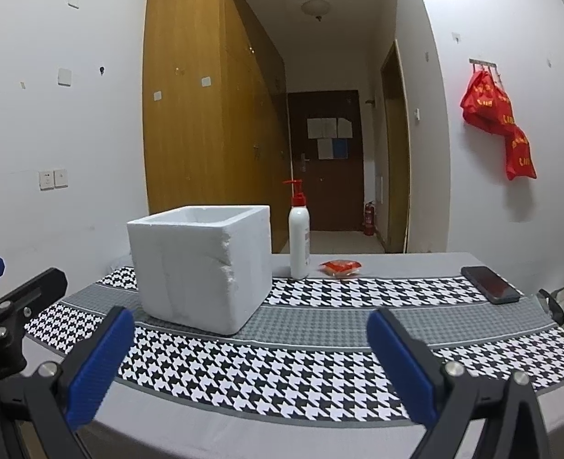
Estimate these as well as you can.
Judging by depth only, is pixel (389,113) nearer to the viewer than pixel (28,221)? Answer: No
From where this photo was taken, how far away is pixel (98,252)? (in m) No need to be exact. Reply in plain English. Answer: Roughly 1.3 metres from the viewpoint.
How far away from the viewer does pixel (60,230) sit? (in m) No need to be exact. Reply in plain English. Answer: I'd estimate 1.0 metres.
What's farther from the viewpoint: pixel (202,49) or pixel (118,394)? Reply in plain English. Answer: My answer is pixel (202,49).
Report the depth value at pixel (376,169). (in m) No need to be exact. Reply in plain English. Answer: 3.7 metres, roughly.
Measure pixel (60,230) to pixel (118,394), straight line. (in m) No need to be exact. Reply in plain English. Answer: approx 1.2 metres
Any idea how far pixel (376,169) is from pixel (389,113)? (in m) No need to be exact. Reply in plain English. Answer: That's roughly 1.1 metres.
